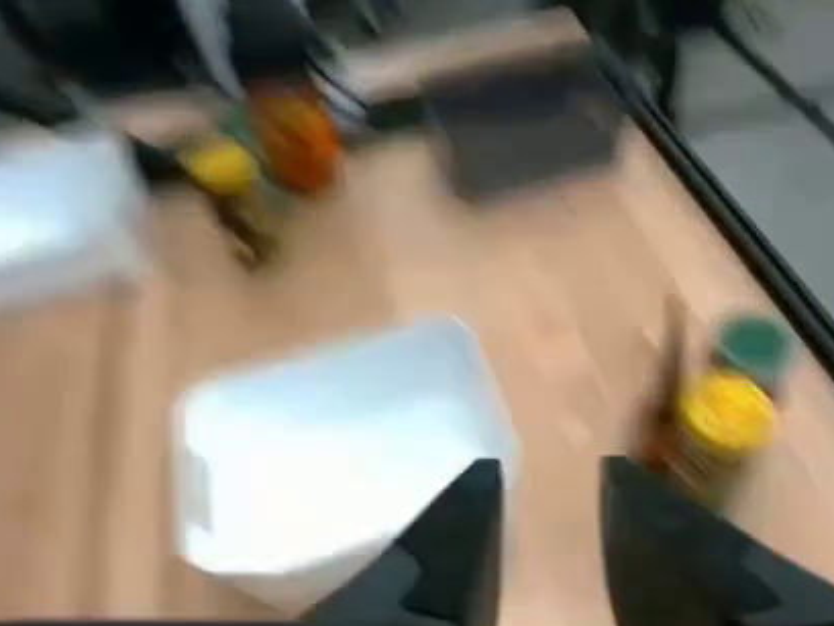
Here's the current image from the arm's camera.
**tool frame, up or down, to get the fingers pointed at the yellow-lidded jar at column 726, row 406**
down

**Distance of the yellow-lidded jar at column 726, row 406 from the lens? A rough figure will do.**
35 centimetres

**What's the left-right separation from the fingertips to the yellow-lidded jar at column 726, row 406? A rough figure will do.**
12 centimetres right

